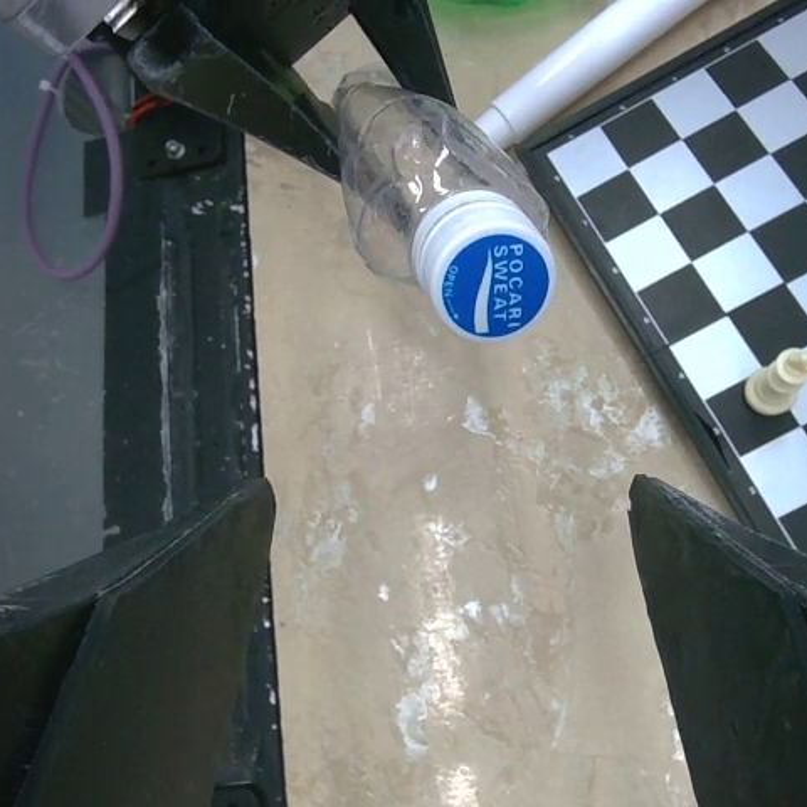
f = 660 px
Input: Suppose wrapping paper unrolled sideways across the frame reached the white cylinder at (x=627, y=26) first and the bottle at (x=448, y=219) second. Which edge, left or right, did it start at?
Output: right
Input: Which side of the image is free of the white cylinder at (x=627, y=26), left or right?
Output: left
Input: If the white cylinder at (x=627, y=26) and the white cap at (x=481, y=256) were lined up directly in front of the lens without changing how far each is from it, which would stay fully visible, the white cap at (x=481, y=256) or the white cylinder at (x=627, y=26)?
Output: the white cap
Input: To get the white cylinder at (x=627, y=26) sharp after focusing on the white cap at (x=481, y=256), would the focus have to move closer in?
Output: no
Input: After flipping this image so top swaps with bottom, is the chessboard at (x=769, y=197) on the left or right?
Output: right
